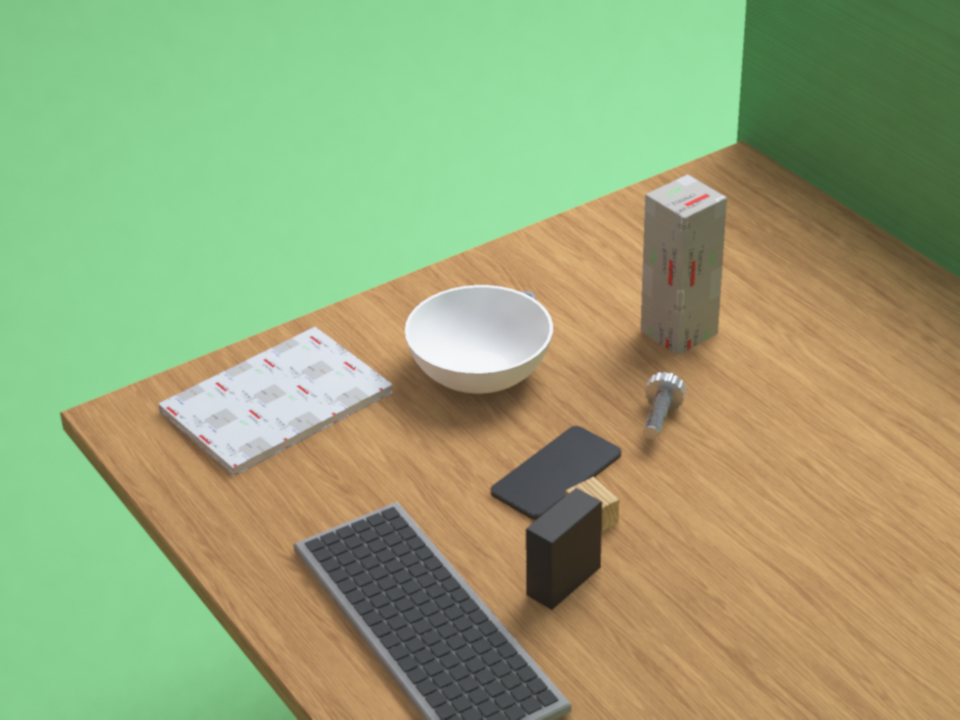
The distance of the bowl at <479, 337> from the book at <274, 400> is about 27 cm.
The spot at <525, 697> sits 189 cm from the camera.
Relative to the camera, the keyboard at <427, 622> sits at a depth of 197 cm.
The phone at <555, 471> has a depth from the camera of 217 cm.
The book at <274, 400> lies at roughly 228 cm from the camera.
Comparing the spot at <551, 584> and the bowl at <479, 337>, the smaller distance from the camera belongs to the spot at <551, 584>.
